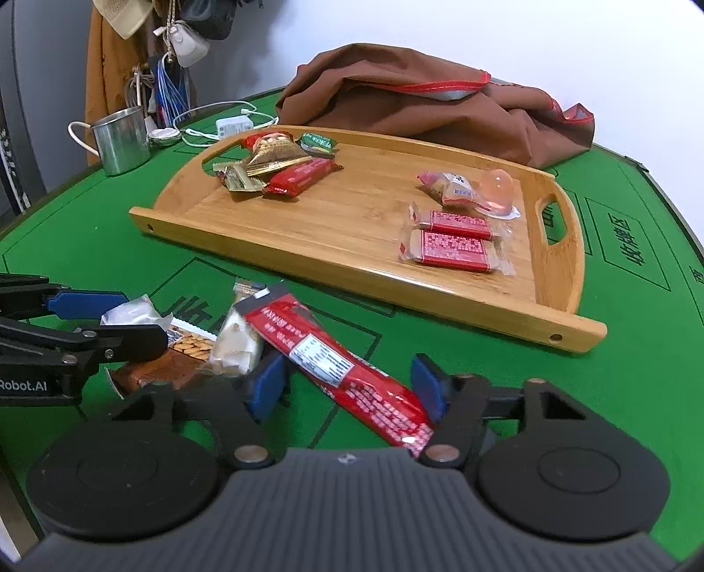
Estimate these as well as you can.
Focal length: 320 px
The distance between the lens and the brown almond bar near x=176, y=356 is 0.16 m.
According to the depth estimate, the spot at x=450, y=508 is 0.04 m from the camera.
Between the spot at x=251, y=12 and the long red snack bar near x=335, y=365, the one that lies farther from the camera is the spot at x=251, y=12.
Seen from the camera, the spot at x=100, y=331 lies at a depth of 0.12 m.
